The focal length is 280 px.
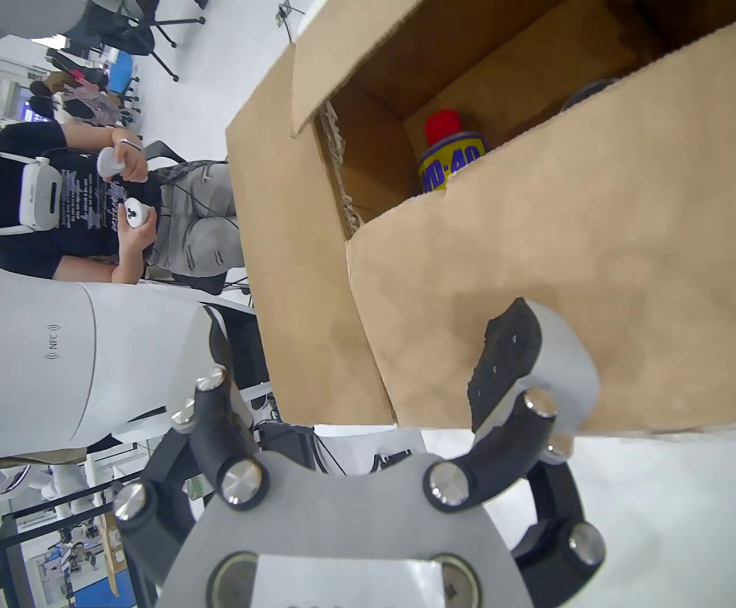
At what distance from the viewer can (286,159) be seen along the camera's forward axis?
223 mm

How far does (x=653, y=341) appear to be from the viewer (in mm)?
85

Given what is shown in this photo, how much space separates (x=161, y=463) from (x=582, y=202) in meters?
0.16

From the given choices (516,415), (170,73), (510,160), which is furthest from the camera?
(170,73)

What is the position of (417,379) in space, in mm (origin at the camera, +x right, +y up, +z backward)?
(32, -46, -150)

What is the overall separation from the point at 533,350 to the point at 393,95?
301 millimetres

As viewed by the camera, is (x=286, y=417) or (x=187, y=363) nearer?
(x=187, y=363)

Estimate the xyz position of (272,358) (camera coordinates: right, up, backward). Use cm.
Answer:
(-7.5, -5.6, -24.0)

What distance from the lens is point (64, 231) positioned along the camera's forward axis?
612mm

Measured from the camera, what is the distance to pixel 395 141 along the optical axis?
0.28 metres

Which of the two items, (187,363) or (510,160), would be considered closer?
(187,363)

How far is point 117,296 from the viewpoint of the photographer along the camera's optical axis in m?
0.35

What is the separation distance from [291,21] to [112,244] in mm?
1526

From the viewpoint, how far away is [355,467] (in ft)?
3.90

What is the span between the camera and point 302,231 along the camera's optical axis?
211mm

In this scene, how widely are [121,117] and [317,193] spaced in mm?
3702

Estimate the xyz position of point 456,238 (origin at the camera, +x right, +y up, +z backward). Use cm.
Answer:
(4.7, 2.7, -13.0)

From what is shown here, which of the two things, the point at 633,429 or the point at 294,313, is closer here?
the point at 633,429

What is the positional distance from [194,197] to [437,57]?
831 mm

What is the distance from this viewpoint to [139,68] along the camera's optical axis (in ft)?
9.08

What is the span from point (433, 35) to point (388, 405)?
29.9cm

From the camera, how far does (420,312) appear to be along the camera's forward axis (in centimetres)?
14.7

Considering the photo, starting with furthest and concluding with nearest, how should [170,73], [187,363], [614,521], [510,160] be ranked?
[170,73]
[614,521]
[510,160]
[187,363]
